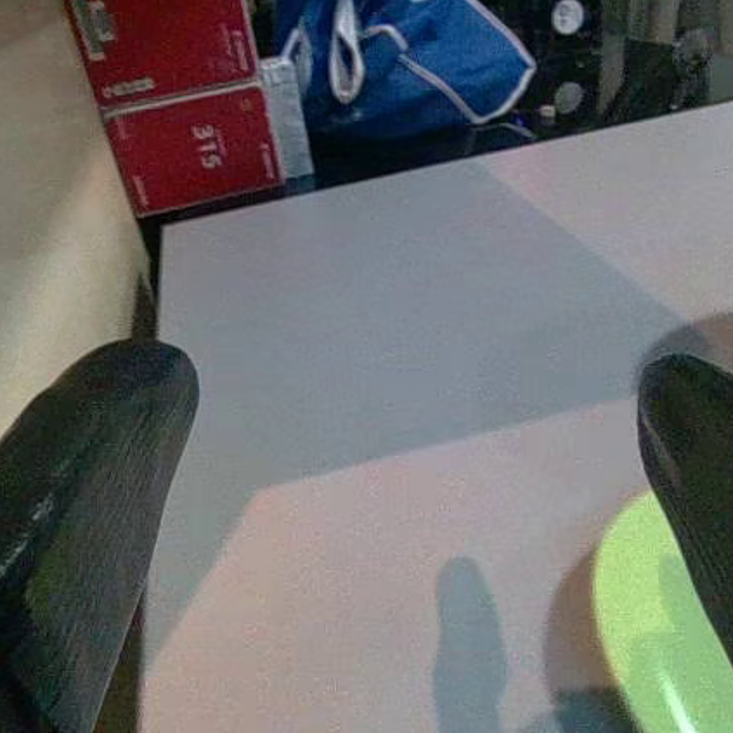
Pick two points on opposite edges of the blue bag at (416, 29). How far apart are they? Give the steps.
True size: about 27.1 cm
Edges: (277, 14), (518, 40)
Apparent size = sqrt((518 - 277)^2 + (40 - 14)^2) = 242 px
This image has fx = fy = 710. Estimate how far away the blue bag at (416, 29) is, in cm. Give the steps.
Depth = focal length * true size / apparent size = 710 * 27.1 / 242 = 79.5 cm
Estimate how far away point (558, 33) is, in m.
0.97
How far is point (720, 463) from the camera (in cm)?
8.2
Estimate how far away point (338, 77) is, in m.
0.71
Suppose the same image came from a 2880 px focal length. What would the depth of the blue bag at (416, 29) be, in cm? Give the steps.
Depth = focal length * true size / apparent size = 2880 * 27.1 / 242 = 322.5 cm
